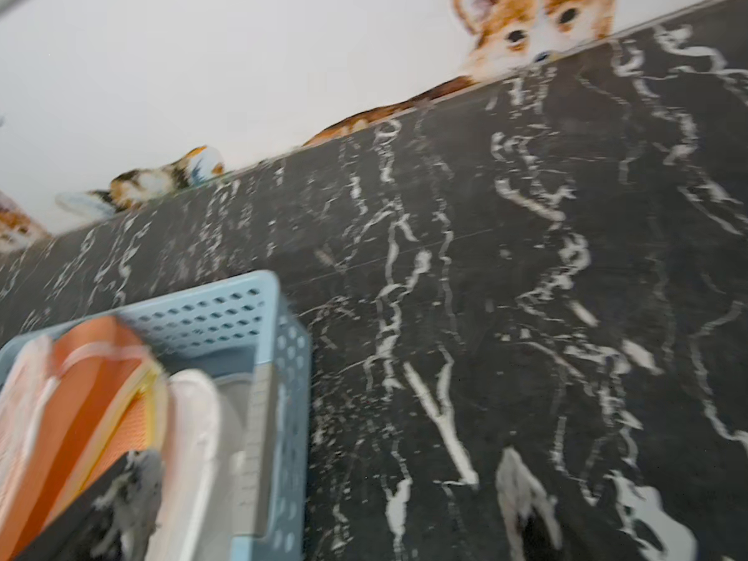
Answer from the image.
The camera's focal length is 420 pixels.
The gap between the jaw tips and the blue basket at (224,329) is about 0.270 m.
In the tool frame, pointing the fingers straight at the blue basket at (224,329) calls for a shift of 0.090 m left and 0.136 m down.
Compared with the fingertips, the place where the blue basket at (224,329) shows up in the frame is higher.
